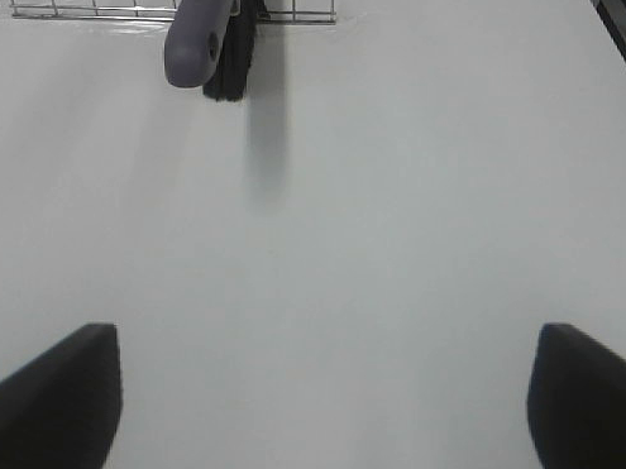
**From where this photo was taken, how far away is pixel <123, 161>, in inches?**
19 in

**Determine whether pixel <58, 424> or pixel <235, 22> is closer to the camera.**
Pixel <58, 424>

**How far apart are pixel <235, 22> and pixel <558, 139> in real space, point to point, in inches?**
11 in

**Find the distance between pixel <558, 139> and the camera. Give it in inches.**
20 in

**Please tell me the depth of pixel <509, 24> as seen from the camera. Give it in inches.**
23 in

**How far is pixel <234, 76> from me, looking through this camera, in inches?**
20 in

